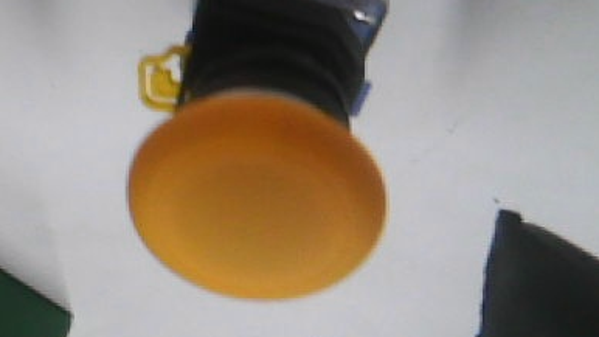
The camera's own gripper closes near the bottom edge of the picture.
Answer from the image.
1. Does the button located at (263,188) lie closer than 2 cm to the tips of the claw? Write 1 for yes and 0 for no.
0
